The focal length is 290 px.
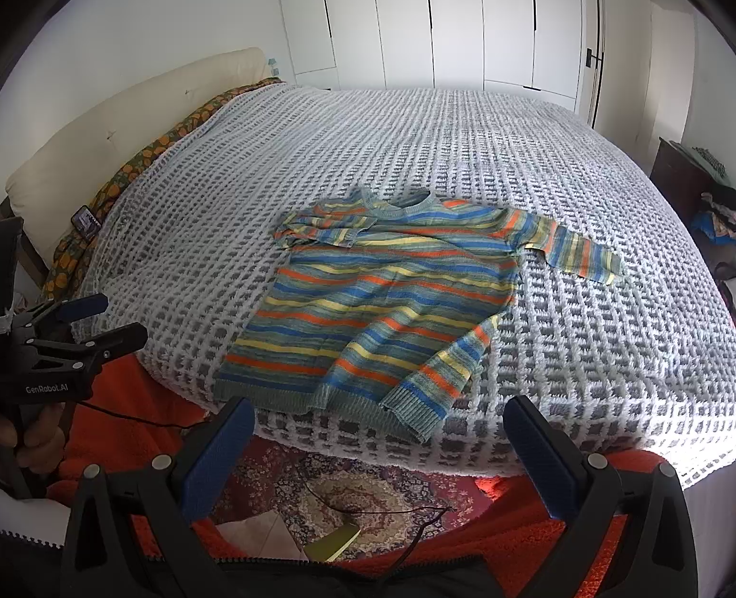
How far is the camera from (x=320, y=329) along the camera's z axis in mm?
409

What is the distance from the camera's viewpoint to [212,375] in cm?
39.1

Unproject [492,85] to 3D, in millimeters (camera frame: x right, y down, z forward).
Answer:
(962, -1709, 1730)

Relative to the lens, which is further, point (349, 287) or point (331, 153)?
point (331, 153)

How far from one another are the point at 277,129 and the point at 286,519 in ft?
4.609

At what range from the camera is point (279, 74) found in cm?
185.9

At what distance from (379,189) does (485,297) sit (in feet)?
1.276

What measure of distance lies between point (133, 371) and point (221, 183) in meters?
0.633

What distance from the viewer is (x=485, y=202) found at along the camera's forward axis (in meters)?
0.576

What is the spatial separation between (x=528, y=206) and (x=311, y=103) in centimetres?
121.9

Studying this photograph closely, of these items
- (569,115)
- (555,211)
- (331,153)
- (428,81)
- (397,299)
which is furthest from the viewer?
(428,81)

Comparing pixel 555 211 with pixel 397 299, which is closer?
pixel 397 299

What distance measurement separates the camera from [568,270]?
0.426 m

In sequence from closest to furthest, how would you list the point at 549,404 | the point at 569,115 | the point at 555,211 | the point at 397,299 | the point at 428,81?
the point at 549,404
the point at 397,299
the point at 555,211
the point at 569,115
the point at 428,81

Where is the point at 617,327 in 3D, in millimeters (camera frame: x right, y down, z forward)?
(392, 40, 340)

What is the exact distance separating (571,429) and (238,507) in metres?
0.870

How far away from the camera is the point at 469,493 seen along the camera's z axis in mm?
659

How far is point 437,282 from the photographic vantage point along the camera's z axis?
1.452ft

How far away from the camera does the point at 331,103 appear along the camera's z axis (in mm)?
1287

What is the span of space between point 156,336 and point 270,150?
773mm

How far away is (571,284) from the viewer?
0.406 meters

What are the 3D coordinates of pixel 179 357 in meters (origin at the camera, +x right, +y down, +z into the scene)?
(-0.317, 0.095, 0.415)

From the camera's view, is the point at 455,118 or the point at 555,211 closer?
the point at 555,211
